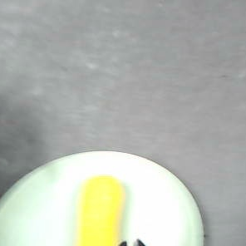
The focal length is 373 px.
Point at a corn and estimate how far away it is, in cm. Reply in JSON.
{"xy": [96, 224], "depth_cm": 33.6}
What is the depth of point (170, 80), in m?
0.51
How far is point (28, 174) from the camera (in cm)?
42.9
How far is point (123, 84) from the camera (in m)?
0.51
